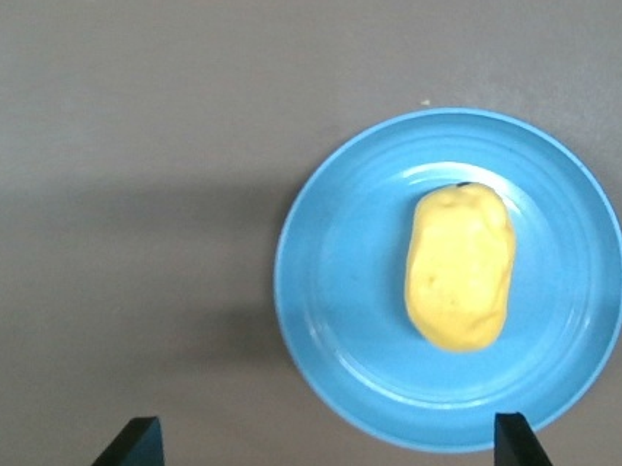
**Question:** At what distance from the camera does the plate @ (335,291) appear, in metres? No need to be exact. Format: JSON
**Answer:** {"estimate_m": 0.33}

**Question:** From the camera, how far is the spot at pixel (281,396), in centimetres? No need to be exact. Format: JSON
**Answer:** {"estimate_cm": 36}

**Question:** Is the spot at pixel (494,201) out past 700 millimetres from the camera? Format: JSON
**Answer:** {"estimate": false}

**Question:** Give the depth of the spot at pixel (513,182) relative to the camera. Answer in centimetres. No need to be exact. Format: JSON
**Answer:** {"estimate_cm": 31}

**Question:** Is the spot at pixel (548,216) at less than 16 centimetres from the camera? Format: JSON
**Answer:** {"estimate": false}

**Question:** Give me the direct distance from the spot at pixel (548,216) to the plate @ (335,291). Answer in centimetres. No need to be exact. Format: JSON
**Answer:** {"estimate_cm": 13}

